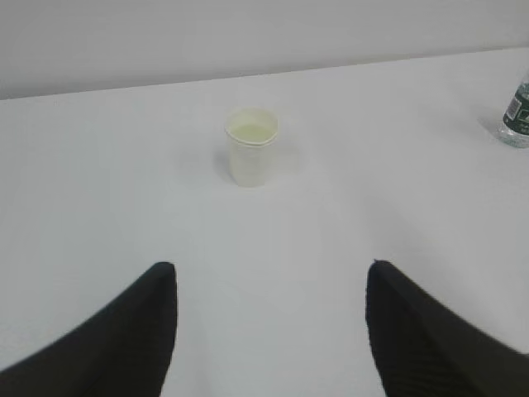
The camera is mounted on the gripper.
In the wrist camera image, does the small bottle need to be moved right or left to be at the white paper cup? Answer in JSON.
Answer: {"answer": "left"}
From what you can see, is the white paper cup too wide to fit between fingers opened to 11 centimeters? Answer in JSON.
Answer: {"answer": false}
